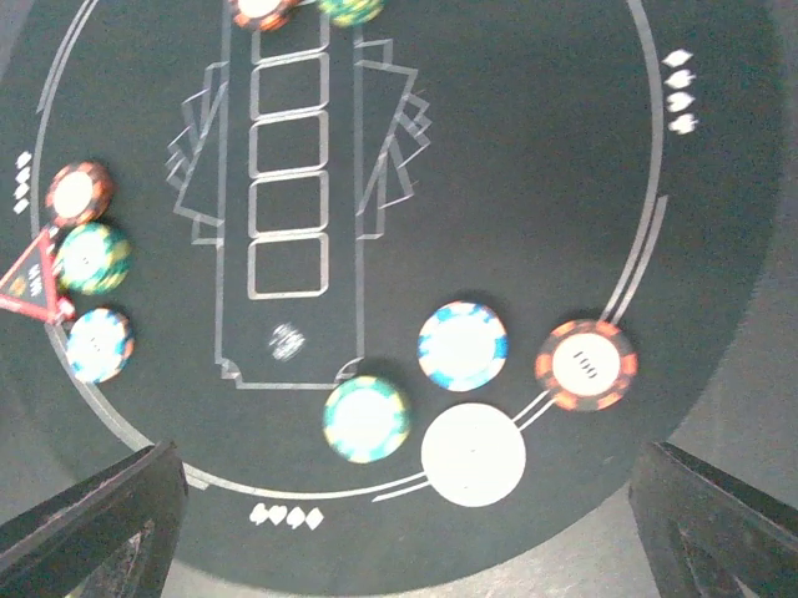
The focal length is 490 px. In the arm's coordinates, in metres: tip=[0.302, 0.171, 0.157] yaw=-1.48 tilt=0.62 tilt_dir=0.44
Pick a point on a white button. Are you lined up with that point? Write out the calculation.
White button: pixel (473, 455)
Going straight down, the gripper lands at: (477, 405)
Error right in the picture ≈ -0.002 m
Error up in the picture ≈ -0.024 m
Picture right, in the arm's axes = (cos(yaw), sin(yaw)) = (cos(-1.48), sin(-1.48)) = (0.091, -0.996)
Picture up, in the arm's axes = (-sin(yaw), cos(yaw)) = (0.996, 0.091)
Move = error right × picture right + error up × picture up = -0.002 × (0.091, -0.996) + (-0.024) × (0.996, 0.091) = (-0.024, 0.000) m
New position = tip + move = (0.302, 0.171) + (-0.024, 0.000) = (0.278, 0.171) m
Length of the move = √((-0.024)² + 0.000²) = 0.024 m
Lined up (within 0.02 m)? 0.024 ≥ 0.02, so no
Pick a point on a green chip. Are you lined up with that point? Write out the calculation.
Green chip: pixel (365, 419)
Going straight down, the gripper lands at: (477, 405)
Error right in the picture ≈ -0.052 m
Error up in the picture ≈ -0.006 m
Picture right, in the arm's axes = (cos(yaw), sin(yaw)) = (cos(-1.48), sin(-1.48)) = (0.091, -0.996)
Picture up, in the arm's axes = (-sin(yaw), cos(yaw)) = (0.996, 0.091)
Move = error right × picture right + error up × picture up = -0.052 × (0.091, -0.996) + (-0.006) × (0.996, 0.091) = (-0.011, 0.051) m
New position = tip + move = (0.302, 0.171) + (-0.011, 0.051) = (0.291, 0.222) m
Length of the move = √((-0.011)² + 0.051²) = 0.052 m
Lined up (within 0.02 m)? 0.052 ≥ 0.02, so no
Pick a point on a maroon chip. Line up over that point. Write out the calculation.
Maroon chip: pixel (584, 364)
Going straight down, the gripper lands at: (477, 405)
Error right in the picture ≈ 0.048 m
Error up in the picture ≈ 0.019 m
Picture right, in the arm's axes = (cos(yaw), sin(yaw)) = (cos(-1.48), sin(-1.48)) = (0.091, -0.996)
Picture up, in the arm's axes = (-sin(yaw), cos(yaw)) = (0.996, 0.091)
Move = error right × picture right + error up × picture up = 0.048 × (0.091, -0.996) + 0.019 × (0.996, 0.091) = (0.023, -0.046) m
New position = tip + move = (0.302, 0.171) + (0.023, -0.046) = (0.325, 0.125) m
Length of the move = √(0.023² + (-0.046)²) = 0.051 m
Lined up to begin with (within 0.02 m)? 0.051 ≥ 0.02, so no
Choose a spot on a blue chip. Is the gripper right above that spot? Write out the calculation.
Blue chip: pixel (463, 346)
Going straight down, the gripper lands at: (477, 405)
Error right in the picture ≈ -0.005 m
Error up in the picture ≈ 0.028 m
Picture right, in the arm's axes = (cos(yaw), sin(yaw)) = (cos(-1.48), sin(-1.48)) = (0.091, -0.996)
Picture up, in the arm's axes = (-sin(yaw), cos(yaw)) = (0.996, 0.091)
Move = error right × picture right + error up × picture up = -0.005 × (0.091, -0.996) + 0.028 × (0.996, 0.091) = (0.027, 0.008) m
New position = tip + move = (0.302, 0.171) + (0.027, 0.008) = (0.329, 0.179) m
Length of the move = √(0.027² + 0.008²) = 0.028 m
Lined up (within 0.02 m)? 0.028 ≥ 0.02, so no
